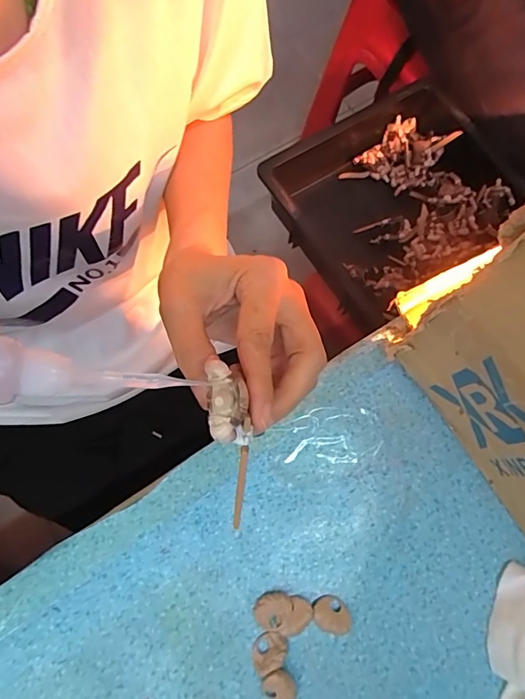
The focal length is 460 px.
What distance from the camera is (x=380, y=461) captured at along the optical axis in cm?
31.6

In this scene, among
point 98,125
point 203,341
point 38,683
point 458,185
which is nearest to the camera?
point 203,341

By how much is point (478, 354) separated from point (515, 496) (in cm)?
11.8

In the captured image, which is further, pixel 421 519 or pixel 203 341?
pixel 421 519

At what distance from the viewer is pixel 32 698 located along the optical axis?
275 millimetres

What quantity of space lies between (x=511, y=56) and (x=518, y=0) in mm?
61

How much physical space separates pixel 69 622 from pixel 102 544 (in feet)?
0.157

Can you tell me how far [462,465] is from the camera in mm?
320

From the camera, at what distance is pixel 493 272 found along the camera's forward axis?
18.8 cm

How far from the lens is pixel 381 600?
29.3cm

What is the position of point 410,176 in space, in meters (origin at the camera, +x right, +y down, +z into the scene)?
(0.234, -0.274, 0.724)

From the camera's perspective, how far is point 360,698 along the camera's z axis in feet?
0.911

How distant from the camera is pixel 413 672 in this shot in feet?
0.934

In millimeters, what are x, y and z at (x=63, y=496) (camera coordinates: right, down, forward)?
(-228, 169, 524)

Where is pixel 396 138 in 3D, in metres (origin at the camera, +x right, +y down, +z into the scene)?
(0.211, -0.335, 0.724)

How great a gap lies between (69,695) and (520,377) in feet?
1.025

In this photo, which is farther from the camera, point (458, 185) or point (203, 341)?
point (458, 185)

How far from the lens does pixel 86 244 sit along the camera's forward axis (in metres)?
0.298

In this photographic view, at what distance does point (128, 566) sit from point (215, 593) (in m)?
0.059

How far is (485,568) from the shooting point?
0.302 metres

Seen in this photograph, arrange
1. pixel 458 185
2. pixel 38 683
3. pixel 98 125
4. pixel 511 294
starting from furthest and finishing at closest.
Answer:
pixel 458 185
pixel 38 683
pixel 98 125
pixel 511 294

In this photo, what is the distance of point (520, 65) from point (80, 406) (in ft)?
2.327

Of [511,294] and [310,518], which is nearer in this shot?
[511,294]
